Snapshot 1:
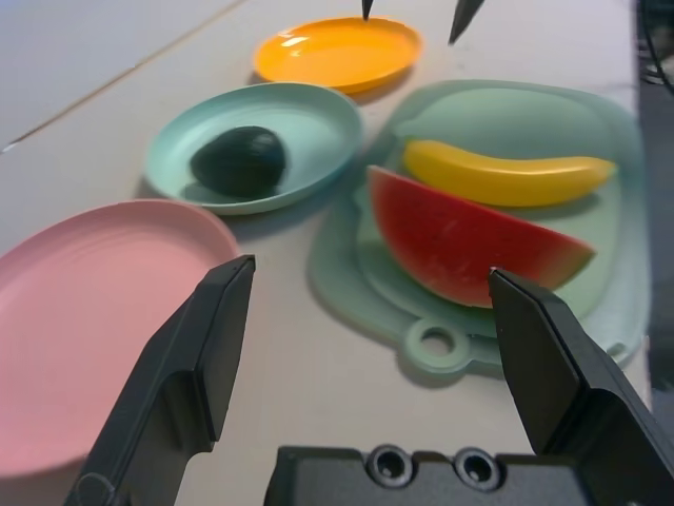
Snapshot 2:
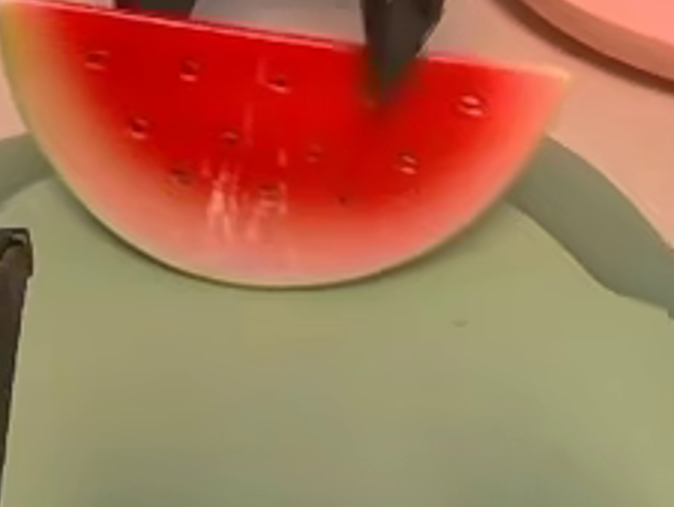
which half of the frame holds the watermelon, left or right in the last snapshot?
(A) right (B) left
(B)
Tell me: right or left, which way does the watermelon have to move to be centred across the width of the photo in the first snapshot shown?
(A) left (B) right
(A)
